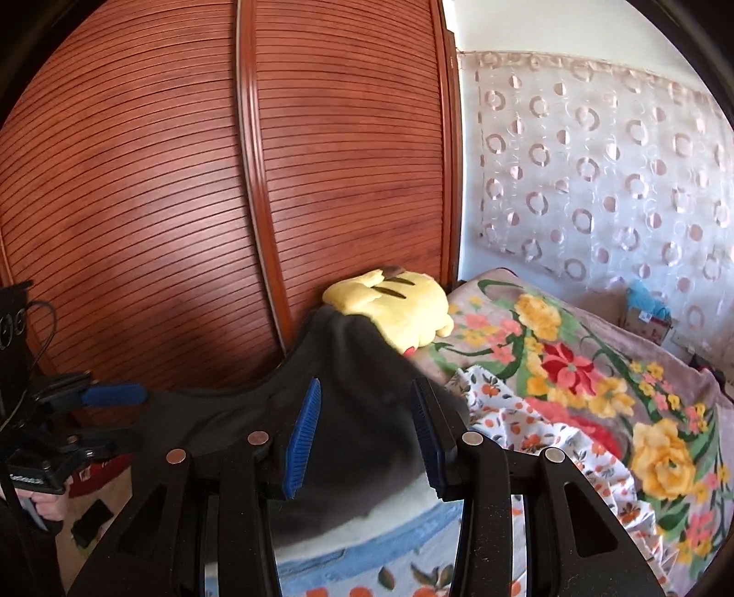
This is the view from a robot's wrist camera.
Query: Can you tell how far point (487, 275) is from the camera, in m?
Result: Close to 1.114m.
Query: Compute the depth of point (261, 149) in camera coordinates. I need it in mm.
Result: Around 561mm.
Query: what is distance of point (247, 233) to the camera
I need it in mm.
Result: Around 656mm.
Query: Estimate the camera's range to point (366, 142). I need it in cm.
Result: That's 71.9cm.
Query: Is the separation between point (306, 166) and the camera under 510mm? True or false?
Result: false
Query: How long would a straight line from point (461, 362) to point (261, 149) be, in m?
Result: Just about 0.714m.
